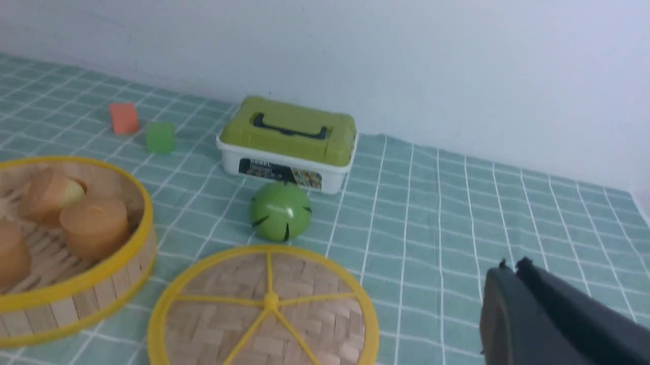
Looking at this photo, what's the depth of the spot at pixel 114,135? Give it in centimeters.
68.0 centimeters

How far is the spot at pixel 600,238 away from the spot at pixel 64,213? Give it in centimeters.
65.3 centimeters

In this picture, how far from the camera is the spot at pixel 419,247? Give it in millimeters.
566 millimeters

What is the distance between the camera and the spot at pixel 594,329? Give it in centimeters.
8.6 centimeters

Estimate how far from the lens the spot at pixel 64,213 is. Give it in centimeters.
45.1 centimeters

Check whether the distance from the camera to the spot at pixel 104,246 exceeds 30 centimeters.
yep

